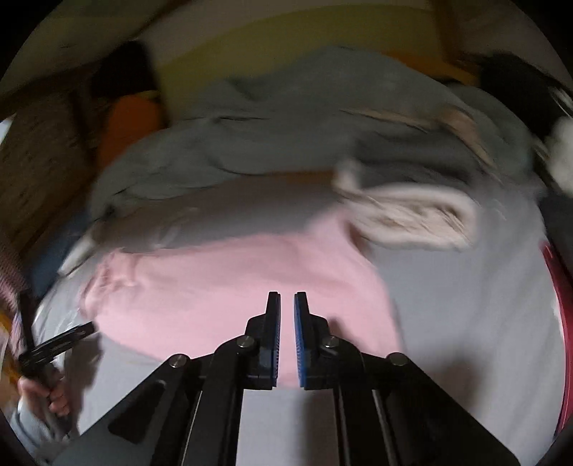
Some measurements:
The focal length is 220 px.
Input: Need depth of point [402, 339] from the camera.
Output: It's roughly 14.9 cm from the lens.
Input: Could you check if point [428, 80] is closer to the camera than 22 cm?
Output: nope
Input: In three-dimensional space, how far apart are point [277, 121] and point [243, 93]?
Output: Roughly 39.3 cm in a straight line.
